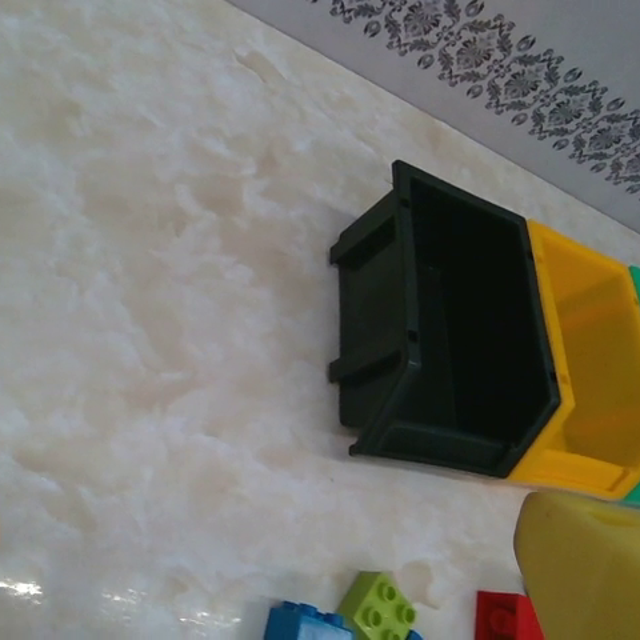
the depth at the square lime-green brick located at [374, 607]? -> 27.5 centimeters.
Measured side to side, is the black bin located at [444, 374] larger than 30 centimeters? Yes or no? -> No.
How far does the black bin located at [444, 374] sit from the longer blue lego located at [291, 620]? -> 21.5 centimeters.
